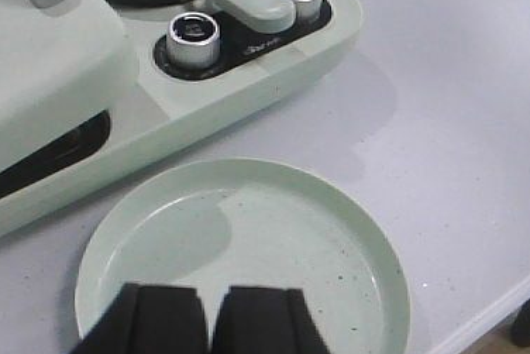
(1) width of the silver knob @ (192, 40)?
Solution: Looks like 3.2 cm.
